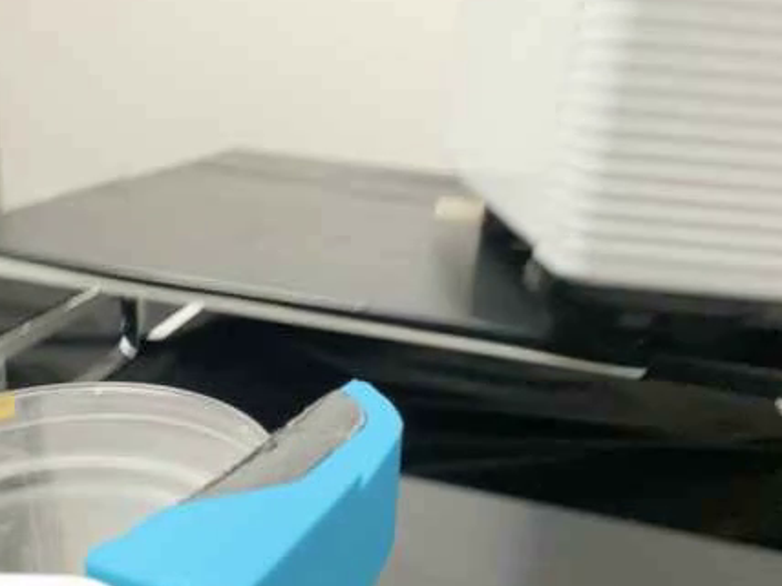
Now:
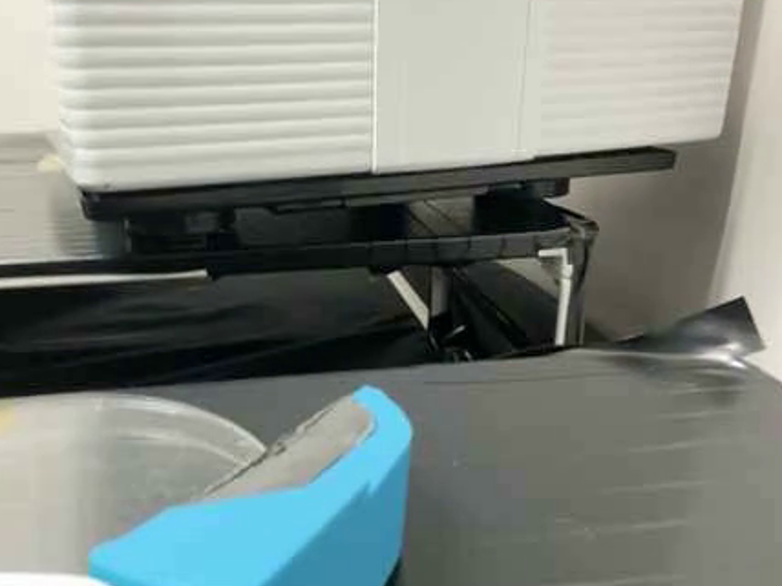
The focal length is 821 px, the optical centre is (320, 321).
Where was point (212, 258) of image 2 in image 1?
[655, 361]
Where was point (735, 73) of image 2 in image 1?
out of view
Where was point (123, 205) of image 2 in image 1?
[586, 294]
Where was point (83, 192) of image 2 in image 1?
[549, 275]
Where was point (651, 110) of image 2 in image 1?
out of view
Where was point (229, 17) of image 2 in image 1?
[777, 123]
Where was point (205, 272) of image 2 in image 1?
[642, 373]
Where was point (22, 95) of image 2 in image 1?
[406, 130]
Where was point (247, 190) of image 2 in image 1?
[733, 306]
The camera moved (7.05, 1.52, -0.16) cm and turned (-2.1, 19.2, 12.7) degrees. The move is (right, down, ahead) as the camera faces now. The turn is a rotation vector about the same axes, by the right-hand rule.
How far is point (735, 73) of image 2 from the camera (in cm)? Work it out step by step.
Same point in image 1: out of view, so can't triangulate
Depth ≈ 38.7 cm
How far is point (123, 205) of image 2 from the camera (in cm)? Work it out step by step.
Same point in image 1: (586, 294)
Lens distortion: small
Corrected for the turn = (586, 294) rotated by (2.1, -19.2, -12.7) degrees = (290, 240)
Shift in x = 290 - 123 = 167 px
Pixels from centre = 290 - 320 = -30 px
Depth = (focal length * move right - pixels from centre * move ahead) / shift = (821 * 7.05 - (-30) * (-0.16)) / 167 = (5788.05 - 4.8) / 167 = 5783.25 / 167 = 34.6 cm
